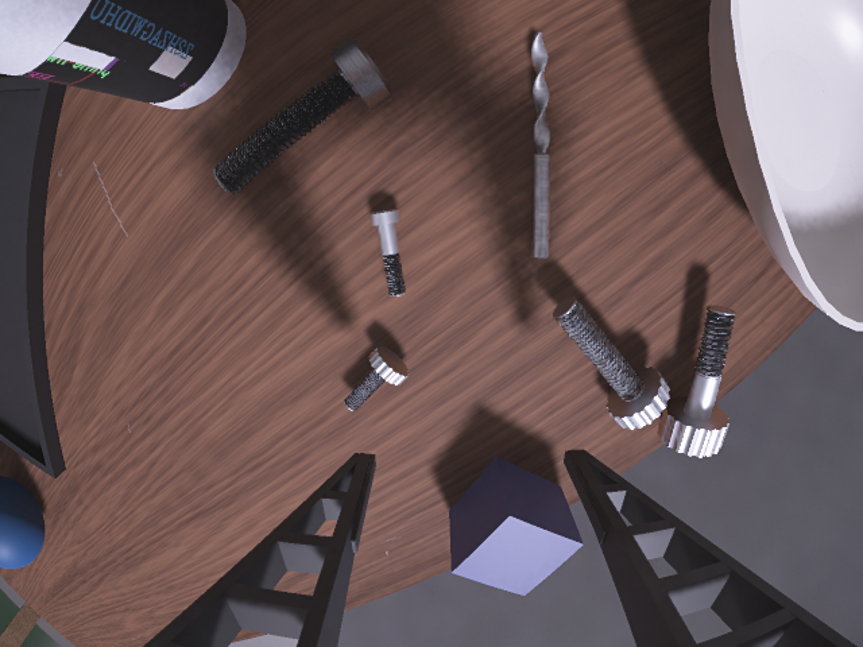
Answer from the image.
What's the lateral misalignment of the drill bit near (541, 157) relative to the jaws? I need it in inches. 0.9 inches right
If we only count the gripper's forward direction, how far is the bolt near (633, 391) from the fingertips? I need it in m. 0.023 metres
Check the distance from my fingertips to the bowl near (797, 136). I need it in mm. 183 millimetres
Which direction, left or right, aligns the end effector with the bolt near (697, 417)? right
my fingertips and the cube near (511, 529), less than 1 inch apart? no
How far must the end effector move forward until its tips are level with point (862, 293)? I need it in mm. 7 millimetres
